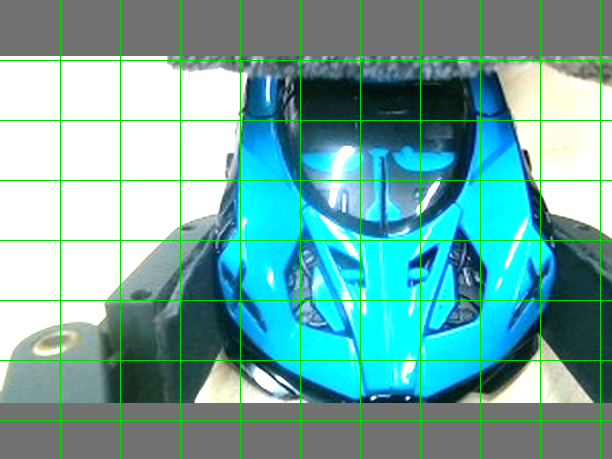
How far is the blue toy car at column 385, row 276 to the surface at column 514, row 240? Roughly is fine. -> The distance separating the blue toy car at column 385, row 276 and the surface at column 514, row 240 is roughly 2 centimetres.
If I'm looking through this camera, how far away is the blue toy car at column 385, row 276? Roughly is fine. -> The distance from the camera to the blue toy car at column 385, row 276 is 8 centimetres.
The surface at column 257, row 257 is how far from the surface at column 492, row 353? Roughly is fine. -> Measured point to point, the surface at column 492, row 353 and the surface at column 257, row 257 are 4 centimetres apart.
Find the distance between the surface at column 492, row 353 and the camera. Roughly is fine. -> The range from the camera to the surface at column 492, row 353 is 7 centimetres.
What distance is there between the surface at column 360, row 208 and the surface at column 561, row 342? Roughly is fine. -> The segment joining the surface at column 360, row 208 and the surface at column 561, row 342 has a length of 4 centimetres.
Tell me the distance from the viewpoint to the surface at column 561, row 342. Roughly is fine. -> From the look of it, the surface at column 561, row 342 is 8 centimetres from the camera.
